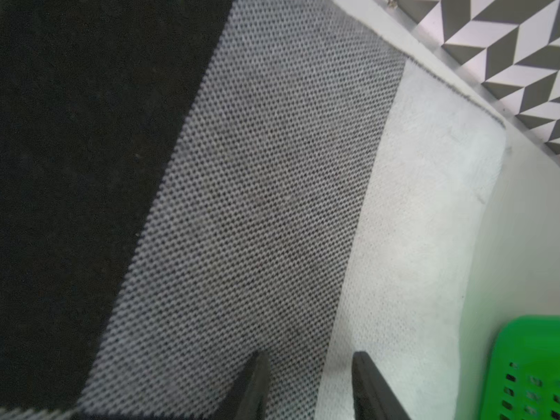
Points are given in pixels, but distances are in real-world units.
Input: How distant is point <558, 74> from point <192, 18>? Use a full sentence.
Output: The segment joining point <192, 18> and point <558, 74> has a length of 9.0 in.
Input: Find how much deeper point <558, 74> is than point <347, 14> in this image. Use a full sentence.
Output: How much farther point <558, 74> is than point <347, 14> from the camera: 1.8 in.
Input: Give me the range from the camera to point <456, 216>. Tell me briefly.
Output: Measured from the camera, point <456, 216> is 5.1 in away.
Input: I'd like the distance from the camera to point <194, 139>. Tell me briefly.
Output: Point <194, 139> has a depth from the camera of 3.4 in.
